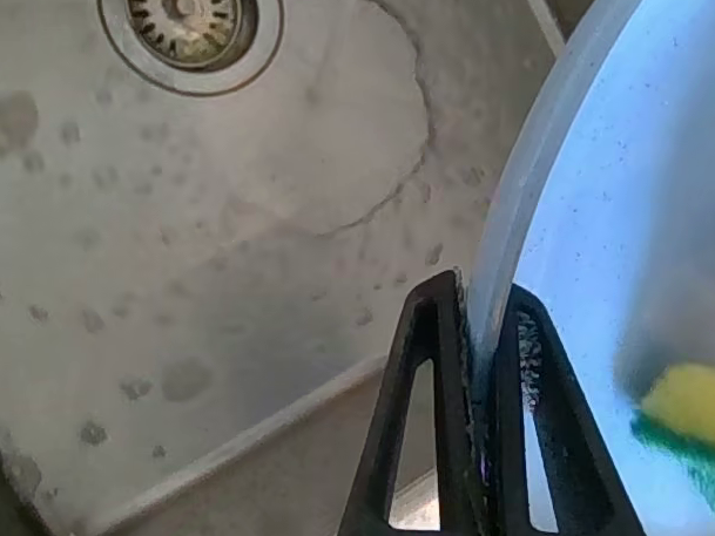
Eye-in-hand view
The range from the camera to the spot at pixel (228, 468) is 0.478 meters.
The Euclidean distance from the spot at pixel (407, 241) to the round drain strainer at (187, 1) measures 0.217 meters.
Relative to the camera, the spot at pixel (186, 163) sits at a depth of 0.509 meters.
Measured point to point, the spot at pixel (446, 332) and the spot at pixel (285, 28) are 0.468 meters apart.
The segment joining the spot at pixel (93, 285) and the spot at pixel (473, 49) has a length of 0.319 meters.
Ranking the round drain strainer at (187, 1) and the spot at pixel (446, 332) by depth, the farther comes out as the round drain strainer at (187, 1).
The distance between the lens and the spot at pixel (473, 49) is 0.578 meters.
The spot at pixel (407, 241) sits 0.540 meters from the camera.
